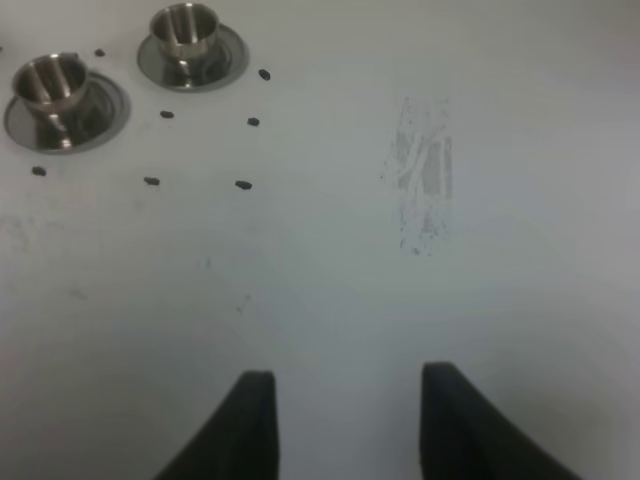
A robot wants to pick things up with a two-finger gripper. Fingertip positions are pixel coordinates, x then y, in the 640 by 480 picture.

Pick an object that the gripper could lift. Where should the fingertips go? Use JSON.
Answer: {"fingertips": [[5, 129], [116, 92]]}

